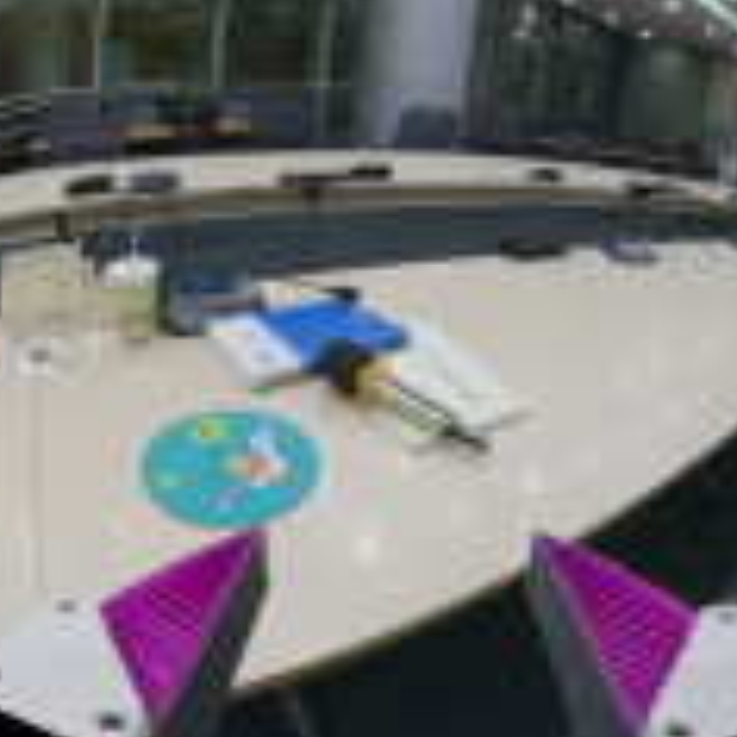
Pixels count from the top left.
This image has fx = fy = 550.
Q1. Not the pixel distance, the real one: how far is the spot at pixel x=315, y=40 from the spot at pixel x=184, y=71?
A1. Roughly 1.569 meters.

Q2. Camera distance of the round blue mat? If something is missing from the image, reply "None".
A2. Roughly 0.659 meters.

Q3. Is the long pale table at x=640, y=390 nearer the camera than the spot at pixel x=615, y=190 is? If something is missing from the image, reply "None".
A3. Yes.

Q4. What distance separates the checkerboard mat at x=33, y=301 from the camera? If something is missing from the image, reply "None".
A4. None

